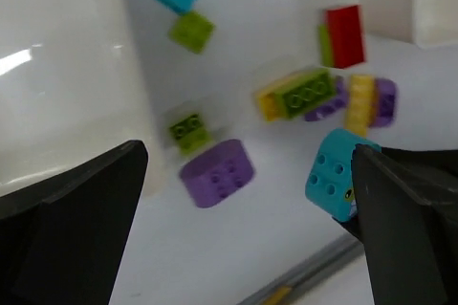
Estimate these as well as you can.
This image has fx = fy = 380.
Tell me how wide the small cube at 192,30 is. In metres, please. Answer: 0.032 m.
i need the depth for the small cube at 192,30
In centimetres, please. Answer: 34.7 cm.
